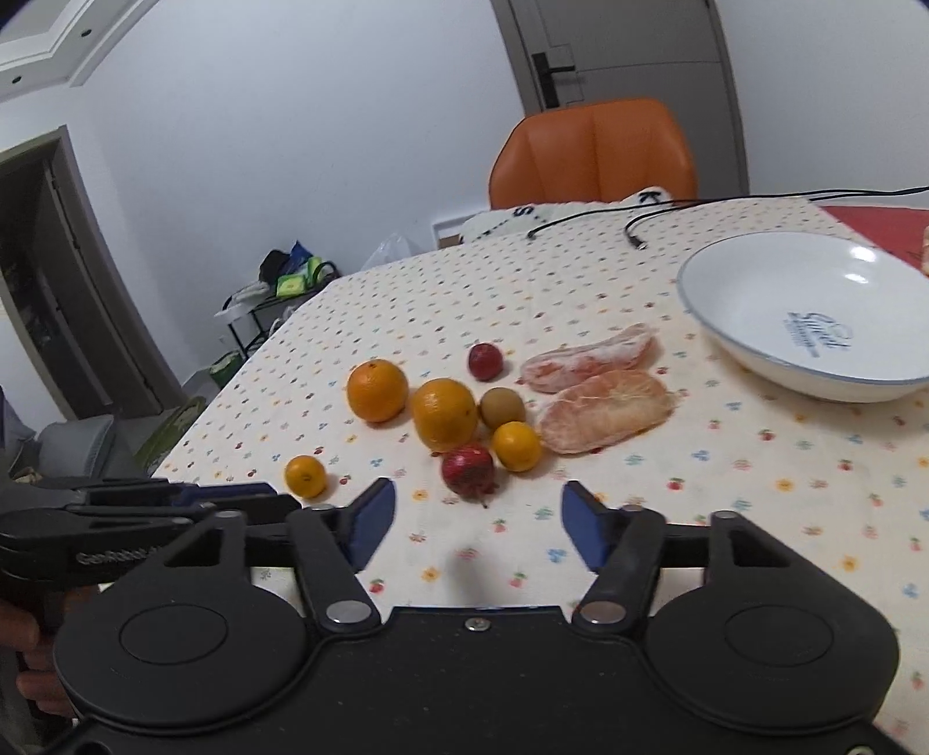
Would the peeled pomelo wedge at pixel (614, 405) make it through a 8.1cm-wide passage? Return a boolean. true
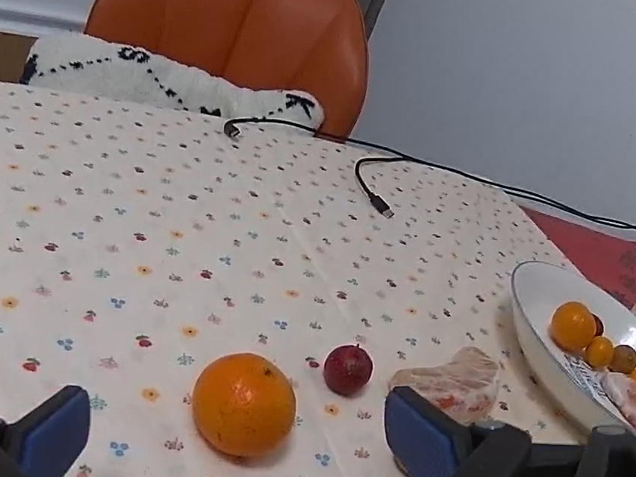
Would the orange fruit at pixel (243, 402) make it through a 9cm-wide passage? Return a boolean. true
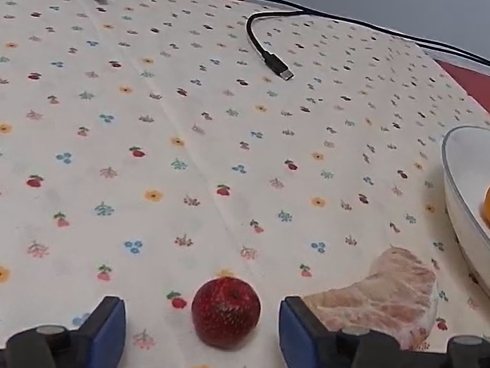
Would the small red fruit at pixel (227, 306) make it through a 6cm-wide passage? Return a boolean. true
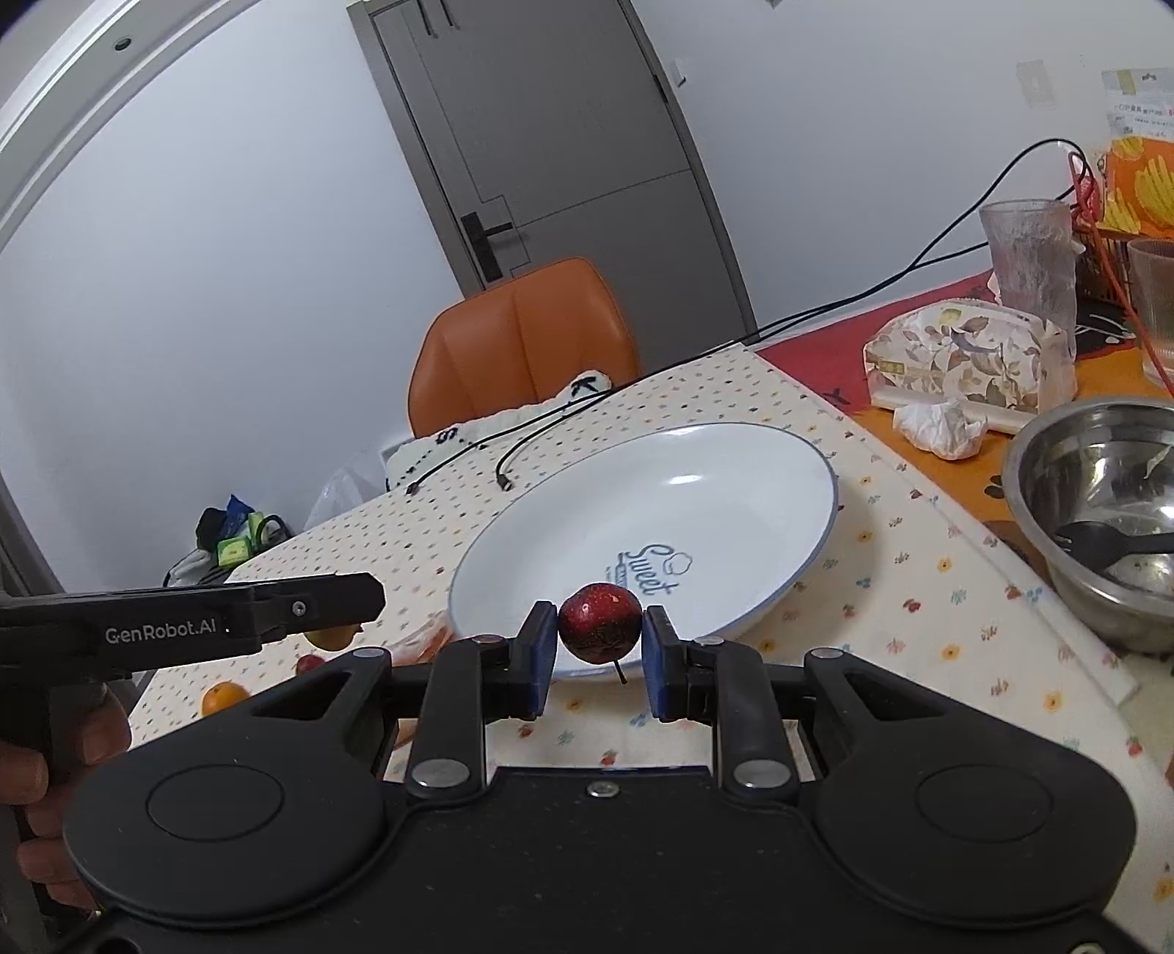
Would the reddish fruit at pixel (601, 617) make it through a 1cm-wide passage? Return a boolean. false
